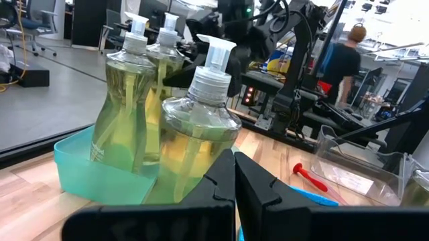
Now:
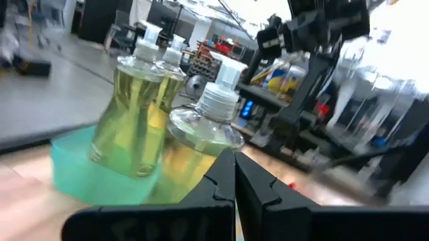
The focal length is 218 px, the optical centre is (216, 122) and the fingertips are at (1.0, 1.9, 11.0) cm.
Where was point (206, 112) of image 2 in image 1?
[199, 96]
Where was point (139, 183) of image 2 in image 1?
[142, 178]
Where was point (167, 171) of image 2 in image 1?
[166, 162]
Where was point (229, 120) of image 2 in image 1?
[224, 103]
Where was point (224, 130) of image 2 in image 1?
[220, 114]
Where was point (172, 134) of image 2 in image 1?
[168, 124]
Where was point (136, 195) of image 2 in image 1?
[140, 190]
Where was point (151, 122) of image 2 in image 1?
[150, 116]
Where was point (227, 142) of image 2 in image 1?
[224, 125]
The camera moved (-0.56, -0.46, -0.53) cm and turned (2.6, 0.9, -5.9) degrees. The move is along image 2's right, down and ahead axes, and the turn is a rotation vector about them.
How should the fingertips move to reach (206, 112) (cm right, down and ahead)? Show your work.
Match in image 1: (199, 96)
Lens distortion: small
With the camera's turn undone = (199, 96) rotated by (-2.6, -0.9, 5.9) degrees = (198, 104)
Disparity in x = 198 - 206 = -8 px, too small to triangulate
Depth by eye ≈ 15.6 cm
Right of the camera = (x - centre x) * depth / focal length = (206 - 216) * 15.6 / 218 = -0.7 cm
Down from the camera = (y - centre y) * depth / focal length = (112 - 122) * 15.6 / 218 = -0.7 cm
Offset = (right, down, depth) - fingertips = (-0.7, -0.7, 15.6) - (1.0, 1.9, 11.0) = (-1.7, -2.6, 4.6) cm
If I closed now, would that point be between the fingertips? no
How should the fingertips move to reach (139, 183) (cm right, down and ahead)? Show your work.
Match in image 1: (142, 178)
Lens distortion: small
With the camera's turn undone = (142, 178) rotated by (-2.6, -0.9, 5.9) degrees = (131, 181)
Disparity in x = 131 - 139 = -8 px, too small to triangulate
Depth by eye ≈ 28.6 cm
Right of the camera = (x - centre x) * depth / focal length = (139 - 216) * 28.6 / 218 = -10.1 cm
Down from the camera = (y - centre y) * depth / focal length = (183 - 122) * 28.6 / 218 = 8.0 cm
Offset = (right, down, depth) - fingertips = (-10.1, 8.0, 28.6) - (1.0, 1.9, 11.0) = (-11.1, 6.1, 17.6) cm
If I closed now, would that point be between the fingertips? no
